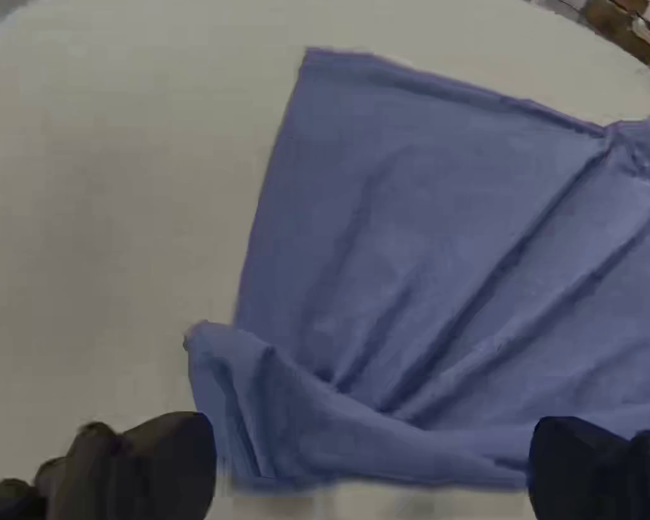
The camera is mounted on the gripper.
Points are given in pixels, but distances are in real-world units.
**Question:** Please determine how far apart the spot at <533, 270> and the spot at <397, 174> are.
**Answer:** 14.9 cm

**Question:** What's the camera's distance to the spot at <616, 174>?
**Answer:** Somewhere near 34.7 cm.

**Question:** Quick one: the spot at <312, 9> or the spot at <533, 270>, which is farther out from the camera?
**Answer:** The spot at <312, 9> lies farther out.

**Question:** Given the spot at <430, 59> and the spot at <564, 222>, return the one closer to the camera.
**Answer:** The spot at <564, 222> is the nearer one.

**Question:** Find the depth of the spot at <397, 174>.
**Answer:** About 30.9 cm from the camera.

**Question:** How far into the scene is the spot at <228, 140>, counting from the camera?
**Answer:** Looks like 31.0 cm.

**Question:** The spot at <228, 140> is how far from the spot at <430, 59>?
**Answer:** About 32.3 cm apart.

